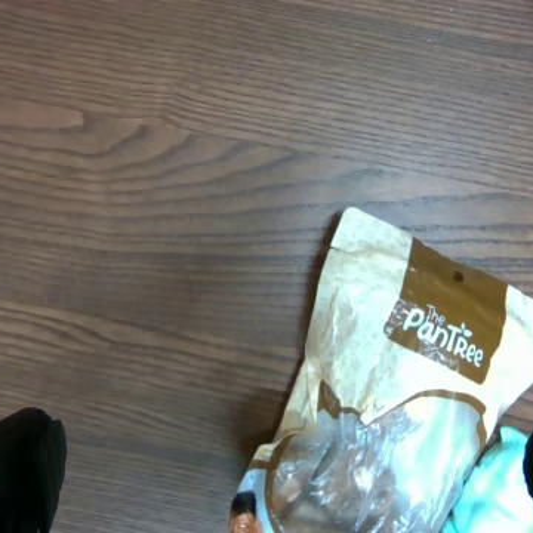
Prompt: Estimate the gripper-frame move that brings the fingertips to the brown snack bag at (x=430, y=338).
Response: right: 0.078 m, down: 0.076 m, forward: 0.146 m

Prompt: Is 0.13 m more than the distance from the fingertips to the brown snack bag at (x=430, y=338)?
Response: no

